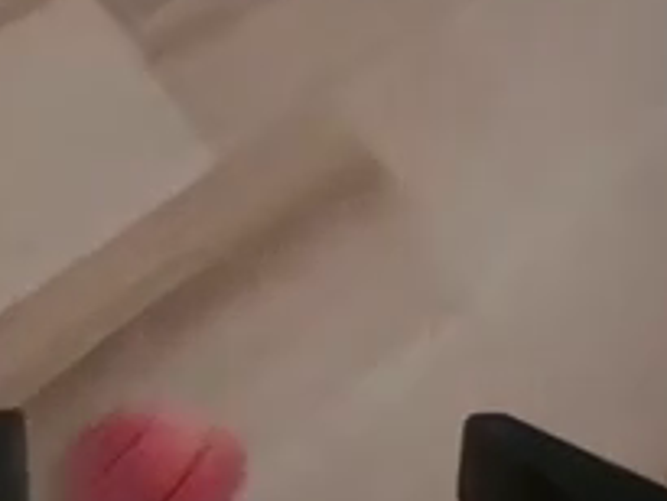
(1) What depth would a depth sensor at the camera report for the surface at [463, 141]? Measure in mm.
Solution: 214mm
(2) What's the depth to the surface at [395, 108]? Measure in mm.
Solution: 210mm
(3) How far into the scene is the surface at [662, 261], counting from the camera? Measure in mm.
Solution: 223mm
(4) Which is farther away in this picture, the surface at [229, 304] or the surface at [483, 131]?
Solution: the surface at [483, 131]
